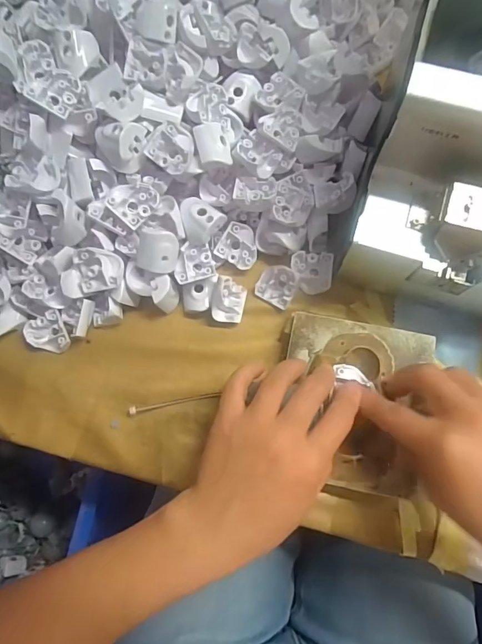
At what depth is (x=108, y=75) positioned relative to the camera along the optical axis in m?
0.324

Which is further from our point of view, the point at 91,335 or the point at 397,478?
the point at 91,335

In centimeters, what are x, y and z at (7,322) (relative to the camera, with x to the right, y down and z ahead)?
(-18.5, 0.0, 34.6)

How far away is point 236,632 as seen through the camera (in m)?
0.356

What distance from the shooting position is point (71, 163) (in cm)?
32.1

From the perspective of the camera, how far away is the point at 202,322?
1.147ft

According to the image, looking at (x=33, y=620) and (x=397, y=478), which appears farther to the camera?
(x=397, y=478)

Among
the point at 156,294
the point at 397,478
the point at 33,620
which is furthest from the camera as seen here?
the point at 156,294

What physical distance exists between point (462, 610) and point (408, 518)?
0.122m

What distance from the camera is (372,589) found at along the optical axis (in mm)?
344

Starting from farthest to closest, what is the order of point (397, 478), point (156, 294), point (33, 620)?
1. point (156, 294)
2. point (397, 478)
3. point (33, 620)

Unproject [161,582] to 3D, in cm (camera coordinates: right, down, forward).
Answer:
(-4.3, 13.9, 23.3)

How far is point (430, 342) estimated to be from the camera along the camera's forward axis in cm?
31.5

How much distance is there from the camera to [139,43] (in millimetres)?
318

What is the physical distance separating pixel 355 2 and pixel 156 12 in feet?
0.570

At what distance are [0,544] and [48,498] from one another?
0.082 meters

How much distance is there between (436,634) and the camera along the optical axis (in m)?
0.347

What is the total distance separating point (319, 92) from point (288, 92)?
24 millimetres

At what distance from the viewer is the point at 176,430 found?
1.091 feet

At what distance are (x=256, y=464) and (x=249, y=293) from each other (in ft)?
0.487

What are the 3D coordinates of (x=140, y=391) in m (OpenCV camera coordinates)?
(-0.077, 0.053, 0.336)

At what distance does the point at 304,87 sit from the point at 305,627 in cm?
45.7

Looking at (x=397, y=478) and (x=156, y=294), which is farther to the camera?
(x=156, y=294)
